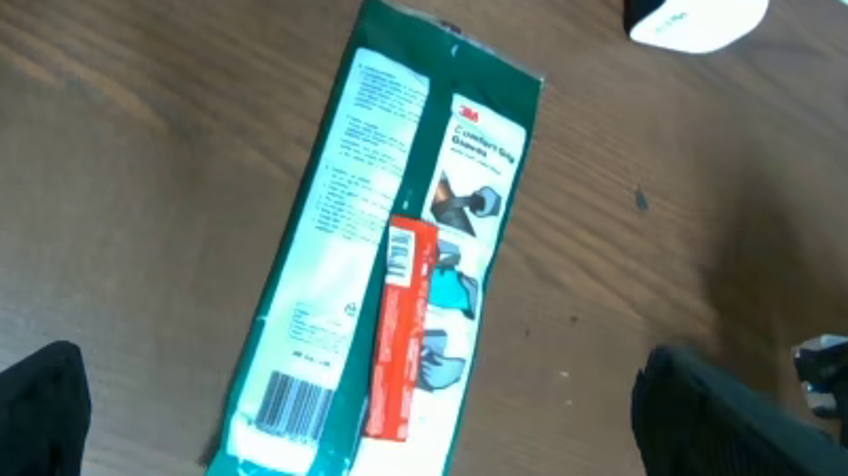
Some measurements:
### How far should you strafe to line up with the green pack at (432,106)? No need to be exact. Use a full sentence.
The side-to-side move that centers the gripper on the green pack is 5 centimeters to the right.

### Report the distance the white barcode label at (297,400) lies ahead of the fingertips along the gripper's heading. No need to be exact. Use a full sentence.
For the fingertips to be even with the white barcode label at (297,400), the arm must advance 20 centimeters.

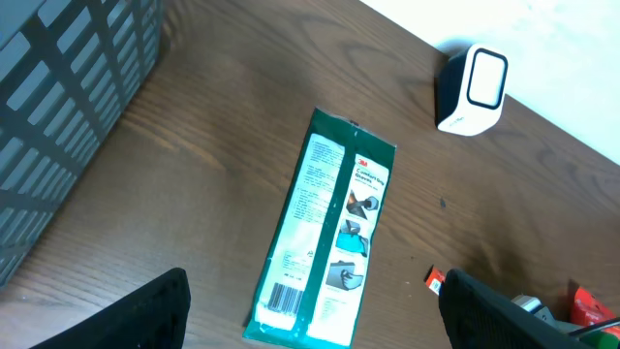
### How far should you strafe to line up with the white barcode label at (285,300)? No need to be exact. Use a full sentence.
The side-to-side move that centers the gripper on the white barcode label at (285,300) is 3 centimeters to the left.

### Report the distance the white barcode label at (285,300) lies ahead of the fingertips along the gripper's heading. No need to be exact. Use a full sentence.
For the fingertips to be even with the white barcode label at (285,300), the arm must advance 19 centimeters.

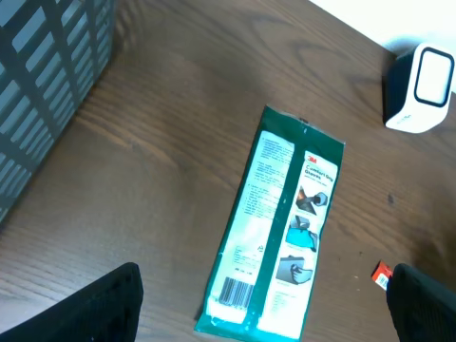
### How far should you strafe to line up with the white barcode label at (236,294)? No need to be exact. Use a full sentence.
The side-to-side move that centers the gripper on the white barcode label at (236,294) is 3 centimeters to the left.

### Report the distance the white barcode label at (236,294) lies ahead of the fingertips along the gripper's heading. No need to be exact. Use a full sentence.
For the fingertips to be even with the white barcode label at (236,294), the arm must advance 19 centimeters.

